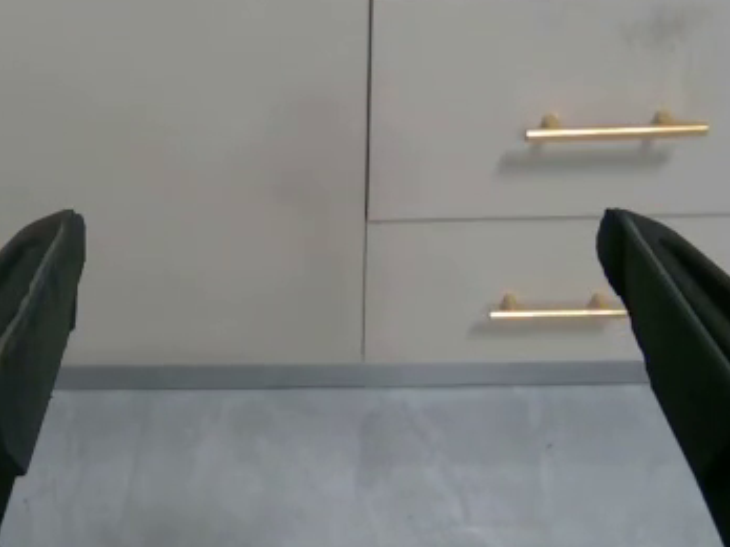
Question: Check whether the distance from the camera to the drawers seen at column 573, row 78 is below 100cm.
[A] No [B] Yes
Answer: B

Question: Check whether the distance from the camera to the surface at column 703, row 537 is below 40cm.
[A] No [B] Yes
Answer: A

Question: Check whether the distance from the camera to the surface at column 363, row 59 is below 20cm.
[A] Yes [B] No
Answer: B

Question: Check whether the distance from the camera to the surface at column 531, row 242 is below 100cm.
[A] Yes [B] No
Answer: A

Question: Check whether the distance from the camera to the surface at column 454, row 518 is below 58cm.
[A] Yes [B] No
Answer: B

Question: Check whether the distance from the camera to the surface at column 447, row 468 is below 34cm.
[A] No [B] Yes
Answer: A

